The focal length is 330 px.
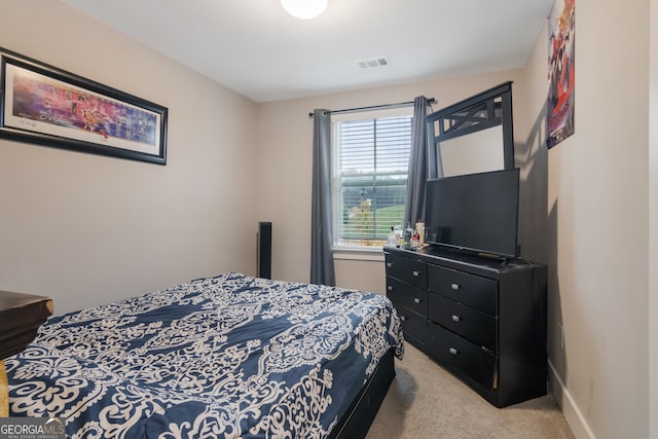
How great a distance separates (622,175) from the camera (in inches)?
53.0

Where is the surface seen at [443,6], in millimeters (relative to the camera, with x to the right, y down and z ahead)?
(804, -1492, 2285)

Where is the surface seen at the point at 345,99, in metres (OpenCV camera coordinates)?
(0.20, -1.44, 3.90)

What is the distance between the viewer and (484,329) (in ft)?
7.13

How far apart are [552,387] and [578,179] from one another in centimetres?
144

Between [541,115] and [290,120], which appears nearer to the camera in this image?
[541,115]

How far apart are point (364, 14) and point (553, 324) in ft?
8.48

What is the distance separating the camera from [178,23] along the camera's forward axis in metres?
2.48

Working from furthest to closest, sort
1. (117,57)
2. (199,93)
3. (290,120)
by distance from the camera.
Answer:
(290,120), (199,93), (117,57)

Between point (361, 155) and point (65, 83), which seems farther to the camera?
point (361, 155)

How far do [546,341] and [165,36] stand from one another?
373 centimetres

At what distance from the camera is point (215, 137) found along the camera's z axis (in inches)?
142

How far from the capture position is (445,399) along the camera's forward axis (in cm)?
218

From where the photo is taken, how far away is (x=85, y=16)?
92.0 inches

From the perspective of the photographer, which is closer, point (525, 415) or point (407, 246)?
point (525, 415)

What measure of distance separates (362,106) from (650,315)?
3.29 m

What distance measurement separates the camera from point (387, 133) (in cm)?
380

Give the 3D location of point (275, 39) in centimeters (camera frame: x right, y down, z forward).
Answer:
(-45, -150, 272)

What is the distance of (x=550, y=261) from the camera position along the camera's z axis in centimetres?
237

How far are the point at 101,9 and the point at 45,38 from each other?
420mm

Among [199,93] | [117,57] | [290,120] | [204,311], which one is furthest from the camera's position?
[290,120]

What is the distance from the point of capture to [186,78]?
321 cm

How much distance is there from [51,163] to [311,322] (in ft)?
6.63
